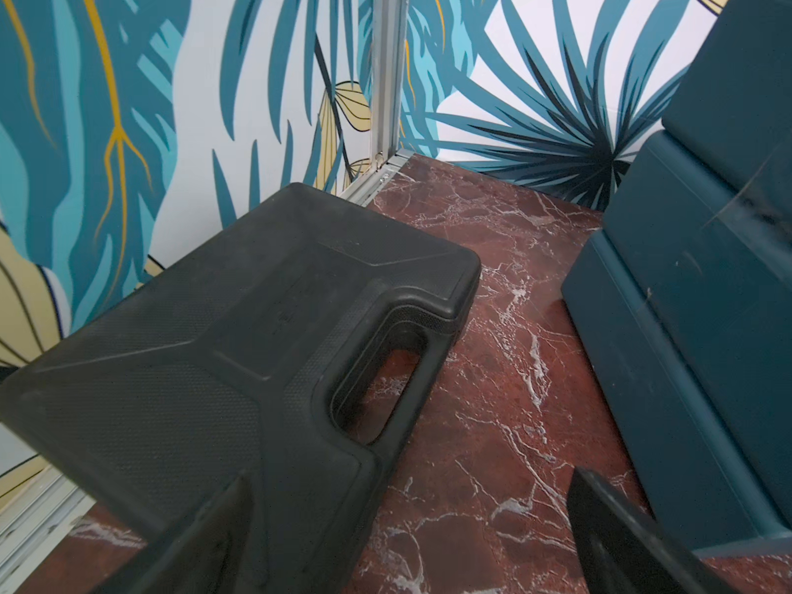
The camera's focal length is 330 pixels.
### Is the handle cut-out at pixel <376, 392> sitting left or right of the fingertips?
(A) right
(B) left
B

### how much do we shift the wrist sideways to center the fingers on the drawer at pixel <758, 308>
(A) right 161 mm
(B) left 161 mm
A

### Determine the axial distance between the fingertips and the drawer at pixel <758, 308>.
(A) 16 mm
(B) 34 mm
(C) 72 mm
C

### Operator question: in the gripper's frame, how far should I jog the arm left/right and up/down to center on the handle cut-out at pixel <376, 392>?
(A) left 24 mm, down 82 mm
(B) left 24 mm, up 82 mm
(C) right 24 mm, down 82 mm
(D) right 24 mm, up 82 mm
A

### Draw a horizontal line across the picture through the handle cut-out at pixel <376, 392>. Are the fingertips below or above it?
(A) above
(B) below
B

